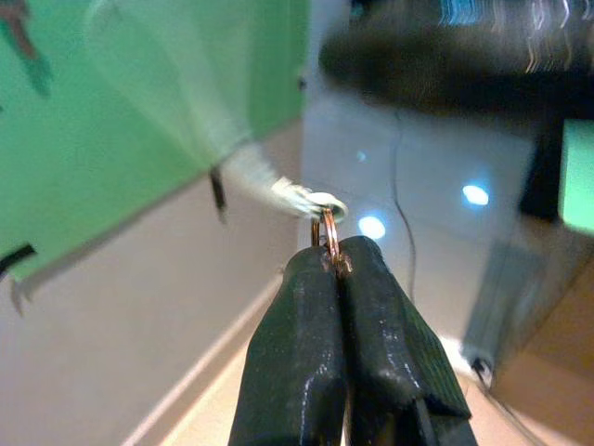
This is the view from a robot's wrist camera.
The distance from the camera to the spot at column 534, row 431 comes out to 83.1 centimeters.
Seen from the camera, the spot at column 159, row 240 lies at a depth of 56.8 centimeters.
A string stretched from the spot at column 72, row 310 to the spot at column 110, row 220 would measure 12.4 centimeters.
